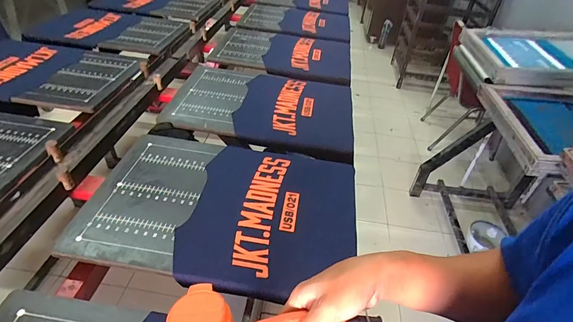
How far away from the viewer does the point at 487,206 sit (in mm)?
2209

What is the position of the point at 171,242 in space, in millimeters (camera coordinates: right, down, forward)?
(-239, 169, 694)

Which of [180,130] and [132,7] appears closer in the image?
[180,130]

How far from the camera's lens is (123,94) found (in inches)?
45.89

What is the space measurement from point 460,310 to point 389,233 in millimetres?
1785

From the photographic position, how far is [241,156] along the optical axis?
93.7 centimetres

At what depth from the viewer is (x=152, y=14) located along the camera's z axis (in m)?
1.878

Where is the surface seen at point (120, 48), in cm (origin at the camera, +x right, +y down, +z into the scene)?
(-75.0, -50.8, 151.0)

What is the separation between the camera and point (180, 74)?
1.489m

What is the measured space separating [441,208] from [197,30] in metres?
1.836

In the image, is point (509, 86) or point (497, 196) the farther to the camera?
point (497, 196)

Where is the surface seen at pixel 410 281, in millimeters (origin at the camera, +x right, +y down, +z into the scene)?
(141, 137, 380)

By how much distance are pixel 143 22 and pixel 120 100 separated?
887 mm

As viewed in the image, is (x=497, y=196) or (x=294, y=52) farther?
(x=497, y=196)

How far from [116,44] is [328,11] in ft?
4.640

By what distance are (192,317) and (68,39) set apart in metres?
1.724

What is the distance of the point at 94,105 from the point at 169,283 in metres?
0.748

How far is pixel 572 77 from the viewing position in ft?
4.204

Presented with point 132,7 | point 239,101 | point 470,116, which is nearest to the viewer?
point 239,101

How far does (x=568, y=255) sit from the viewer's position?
0.818 ft

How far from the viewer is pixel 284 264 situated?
26.81 inches

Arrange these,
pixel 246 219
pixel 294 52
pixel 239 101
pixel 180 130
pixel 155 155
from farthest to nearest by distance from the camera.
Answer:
pixel 294 52, pixel 239 101, pixel 180 130, pixel 155 155, pixel 246 219

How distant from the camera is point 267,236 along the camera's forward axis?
717mm
